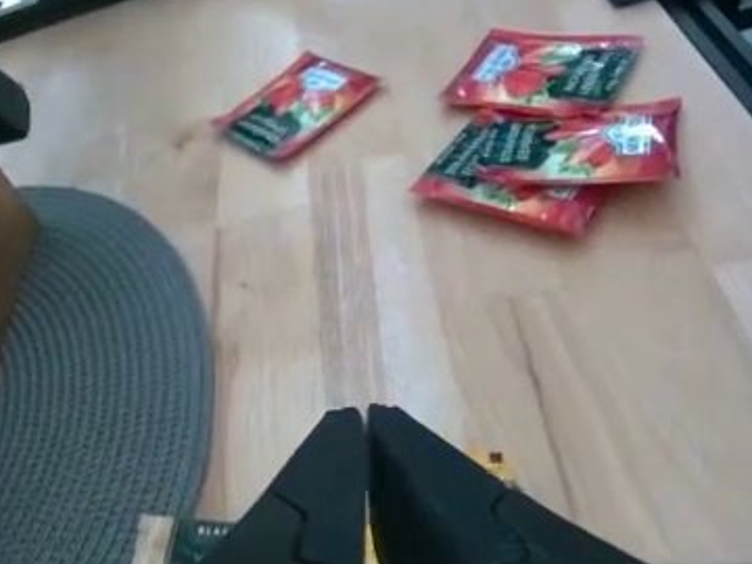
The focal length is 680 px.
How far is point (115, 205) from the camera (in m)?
0.359
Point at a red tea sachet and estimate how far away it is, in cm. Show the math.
Location: (320, 88)
Endpoints: (243, 146), (349, 67)
Apparent span = √((349 - 243)² + (146 - 67)²) = 132 px
Physical span ≈ 7.5 cm
Depth = focal length × physical span / apparent span = 680 × 7.5 / 132 = 38.6 cm
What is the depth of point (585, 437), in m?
0.205
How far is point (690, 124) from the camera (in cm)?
27.4
